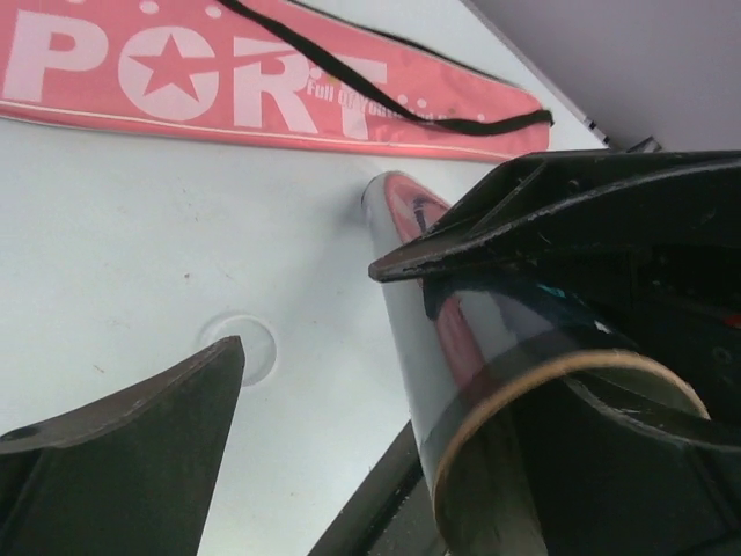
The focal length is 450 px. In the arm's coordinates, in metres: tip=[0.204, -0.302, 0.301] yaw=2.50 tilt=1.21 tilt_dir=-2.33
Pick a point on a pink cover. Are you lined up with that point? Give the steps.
Pink cover: at (174, 68)
Spot straight below the gripper: (278, 392)
Error right in the image ≈ -0.123 m
Error up in the image ≈ 0.307 m
Image right, in the arm's axes = (cos(yaw), sin(yaw)) = (cos(2.50), sin(2.50)) = (-0.801, 0.598)
Image up, in the arm's axes = (-sin(yaw), cos(yaw)) = (-0.598, -0.801)
Move = error right × image right + error up × image up = -0.123 × (-0.801, 0.598) + 0.307 × (-0.598, -0.801) = (-0.085, -0.319) m
New position = tip + move = (0.204, -0.302) + (-0.085, -0.319) = (0.119, -0.621) m
Length of the move = √((-0.085)² + (-0.319)²) = 0.330 m
Lined up (within 0.02 m)? 0.330 ≥ 0.02, so no
